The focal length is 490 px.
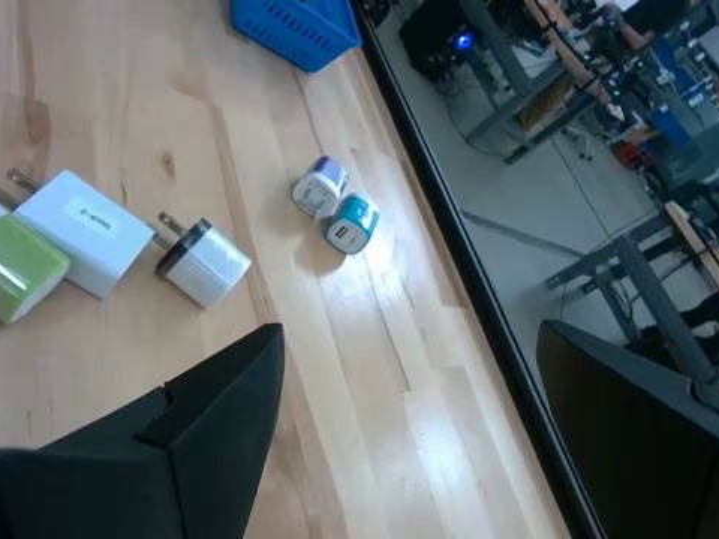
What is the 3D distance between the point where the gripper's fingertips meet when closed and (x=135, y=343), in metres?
0.165

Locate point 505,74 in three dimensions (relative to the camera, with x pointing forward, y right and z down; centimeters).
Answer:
(332.2, 101.8, -135.8)

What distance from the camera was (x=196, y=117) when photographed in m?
0.332

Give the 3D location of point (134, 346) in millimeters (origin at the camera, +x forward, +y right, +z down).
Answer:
(223, -102, 35)

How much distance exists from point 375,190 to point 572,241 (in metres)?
3.679

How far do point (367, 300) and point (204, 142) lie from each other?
15.5 centimetres

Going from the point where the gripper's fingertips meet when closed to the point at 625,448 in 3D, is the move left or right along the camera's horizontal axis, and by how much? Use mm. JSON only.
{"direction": "right", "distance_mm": 27}

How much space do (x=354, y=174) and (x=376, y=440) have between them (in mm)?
235

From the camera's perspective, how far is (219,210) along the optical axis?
30.2cm

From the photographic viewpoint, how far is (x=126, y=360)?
0.218 m

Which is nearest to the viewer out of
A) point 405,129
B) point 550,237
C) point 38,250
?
point 38,250

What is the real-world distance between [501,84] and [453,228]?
350.5cm

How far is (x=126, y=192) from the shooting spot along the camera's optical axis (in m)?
0.264

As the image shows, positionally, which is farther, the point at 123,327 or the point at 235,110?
the point at 235,110

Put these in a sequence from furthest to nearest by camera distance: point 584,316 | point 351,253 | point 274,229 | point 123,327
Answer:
point 584,316 > point 351,253 > point 274,229 > point 123,327

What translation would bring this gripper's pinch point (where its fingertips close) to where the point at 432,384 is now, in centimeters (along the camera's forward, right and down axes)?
(24.4, 3.8, 6.6)

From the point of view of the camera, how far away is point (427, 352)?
0.368 meters

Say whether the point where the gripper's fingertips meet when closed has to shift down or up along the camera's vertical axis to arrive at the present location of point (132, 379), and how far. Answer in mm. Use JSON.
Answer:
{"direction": "down", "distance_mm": 30}

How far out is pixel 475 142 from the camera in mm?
3421

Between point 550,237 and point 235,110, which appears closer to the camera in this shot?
point 235,110

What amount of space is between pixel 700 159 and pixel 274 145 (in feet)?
16.962

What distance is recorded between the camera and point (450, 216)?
485 millimetres

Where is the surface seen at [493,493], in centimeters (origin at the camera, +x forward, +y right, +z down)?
(33.5, 9.4, 15.6)

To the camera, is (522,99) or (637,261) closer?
(637,261)

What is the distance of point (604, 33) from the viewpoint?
10.683 ft

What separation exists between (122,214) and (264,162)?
14.5cm

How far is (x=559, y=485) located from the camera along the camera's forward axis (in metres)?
0.381
